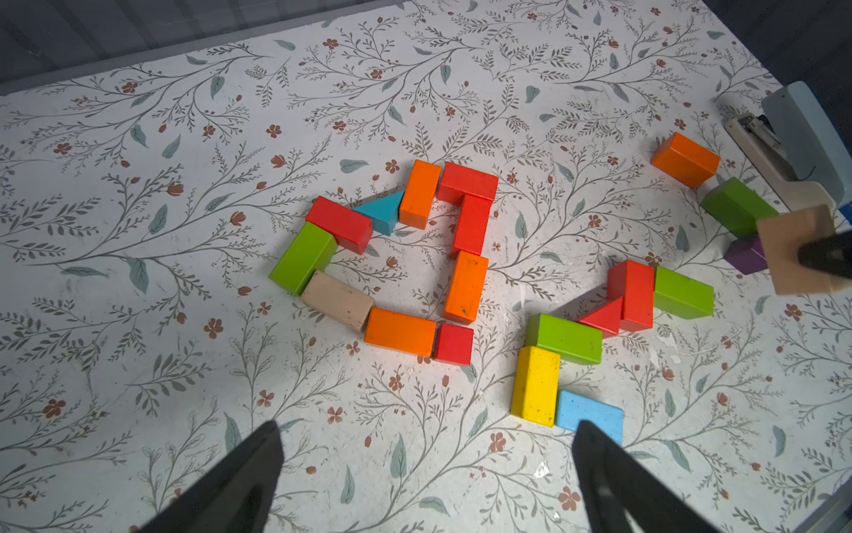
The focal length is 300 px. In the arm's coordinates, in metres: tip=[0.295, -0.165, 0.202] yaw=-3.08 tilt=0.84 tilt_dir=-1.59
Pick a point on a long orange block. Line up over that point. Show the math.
Long orange block: at (418, 198)
Spot straight below the gripper: (406, 405)
Error right in the image ≈ 0.007 m
Error up in the image ≈ 0.182 m
Image right, in the arm's axes = (cos(yaw), sin(yaw)) = (cos(-3.08), sin(-3.08)) = (-0.998, -0.062)
Image up, in the arm's axes = (-sin(yaw), cos(yaw)) = (0.062, -0.998)
Move = error right * image right + error up * image up = 0.007 * (-0.998, -0.062) + 0.182 * (0.062, -0.998) = (0.004, -0.182) m
Goal = tip + move = (0.295, -0.165) + (0.004, -0.182) = (0.299, -0.347) m
Length of the move = sqrt(0.004^2 + (-0.182)^2) = 0.182 m
Lined up to begin with (within 0.02 m)? 0.182 >= 0.02, so no
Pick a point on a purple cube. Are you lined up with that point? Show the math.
Purple cube: at (743, 254)
Spot straight below the gripper: (406, 405)
Error right in the image ≈ 0.368 m
Error up in the image ≈ 0.142 m
Image right, in the arm's axes = (cos(yaw), sin(yaw)) = (cos(-3.08), sin(-3.08)) = (-0.998, -0.062)
Image up, in the arm's axes = (-sin(yaw), cos(yaw)) = (0.062, -0.998)
Move = error right * image right + error up * image up = 0.368 * (-0.998, -0.062) + 0.142 * (0.062, -0.998) = (-0.358, -0.165) m
Goal = tip + move = (0.295, -0.165) + (-0.358, -0.165) = (-0.063, -0.330) m
Length of the move = sqrt((-0.358)^2 + (-0.165)^2) = 0.394 m
Lined up (within 0.02 m)? 0.394 >= 0.02, so no
